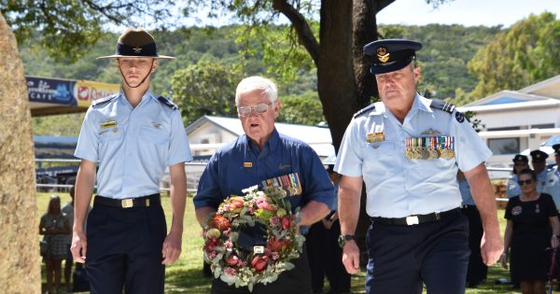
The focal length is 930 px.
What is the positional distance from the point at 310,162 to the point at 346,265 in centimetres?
69

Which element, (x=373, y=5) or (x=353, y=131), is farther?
(x=373, y=5)

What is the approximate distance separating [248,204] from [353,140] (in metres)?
0.98

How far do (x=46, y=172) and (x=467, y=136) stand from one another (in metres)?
38.1

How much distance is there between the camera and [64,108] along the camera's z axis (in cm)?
4338

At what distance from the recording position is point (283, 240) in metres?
5.21

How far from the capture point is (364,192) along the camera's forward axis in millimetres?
14258

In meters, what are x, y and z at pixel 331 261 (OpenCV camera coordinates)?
(0.71, 1.58, 12.73)

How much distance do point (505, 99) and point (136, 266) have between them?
42375 mm

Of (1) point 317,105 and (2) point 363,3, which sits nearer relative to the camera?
(2) point 363,3

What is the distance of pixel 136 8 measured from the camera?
17422 mm

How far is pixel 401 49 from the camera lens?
585 centimetres

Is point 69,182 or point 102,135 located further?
point 69,182

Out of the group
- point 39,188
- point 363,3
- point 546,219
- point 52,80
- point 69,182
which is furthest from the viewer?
point 52,80

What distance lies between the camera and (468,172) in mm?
5711

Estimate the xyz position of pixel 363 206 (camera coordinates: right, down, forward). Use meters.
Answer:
(1.32, 0.94, 14.59)

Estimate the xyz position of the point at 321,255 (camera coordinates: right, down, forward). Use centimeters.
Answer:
(58, 152, 1297)

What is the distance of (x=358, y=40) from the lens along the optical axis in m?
15.2

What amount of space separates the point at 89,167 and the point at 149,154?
385 millimetres

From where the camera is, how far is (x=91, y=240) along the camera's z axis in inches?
223

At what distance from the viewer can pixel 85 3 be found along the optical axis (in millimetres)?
17547

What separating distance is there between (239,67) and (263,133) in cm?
1608

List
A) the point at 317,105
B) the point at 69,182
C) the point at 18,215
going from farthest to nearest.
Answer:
the point at 317,105, the point at 69,182, the point at 18,215
